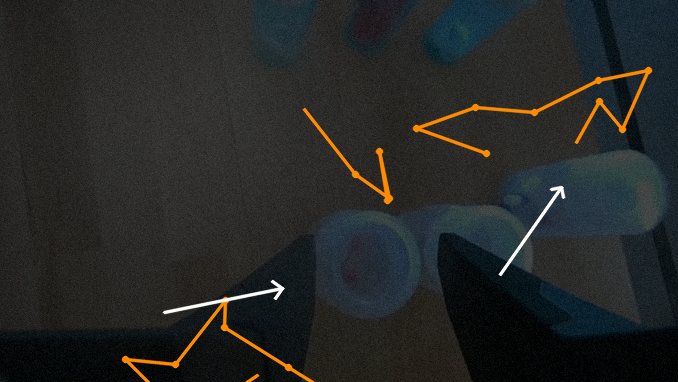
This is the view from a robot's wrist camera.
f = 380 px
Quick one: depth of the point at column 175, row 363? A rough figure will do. 4 centimeters
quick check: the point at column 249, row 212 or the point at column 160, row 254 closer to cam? the point at column 249, row 212
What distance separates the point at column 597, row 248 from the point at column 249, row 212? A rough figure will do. 18 centimeters
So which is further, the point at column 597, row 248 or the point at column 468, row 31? the point at column 597, row 248
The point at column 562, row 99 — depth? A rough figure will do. 21 centimeters
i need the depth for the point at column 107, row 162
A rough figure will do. 28 centimeters
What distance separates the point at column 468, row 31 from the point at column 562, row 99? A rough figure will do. 8 centimeters
